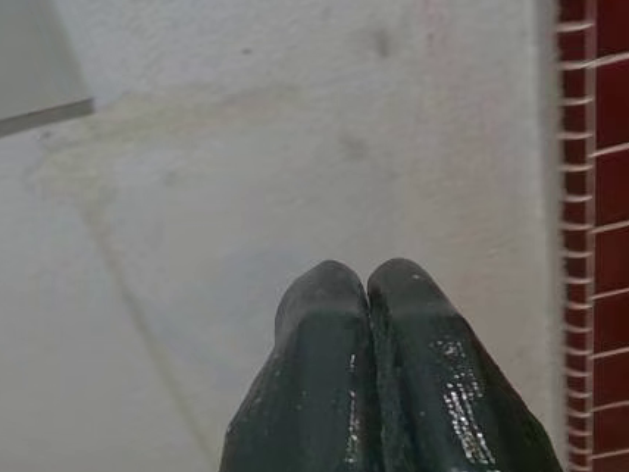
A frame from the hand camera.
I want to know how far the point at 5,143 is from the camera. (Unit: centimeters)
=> 38.1 centimeters
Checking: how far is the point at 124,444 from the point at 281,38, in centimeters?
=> 35.7 centimeters
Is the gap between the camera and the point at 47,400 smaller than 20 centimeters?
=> no
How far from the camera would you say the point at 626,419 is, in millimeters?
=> 442 millimeters
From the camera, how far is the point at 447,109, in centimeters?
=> 37.7 centimeters
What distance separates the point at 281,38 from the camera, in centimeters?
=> 35.6 centimeters
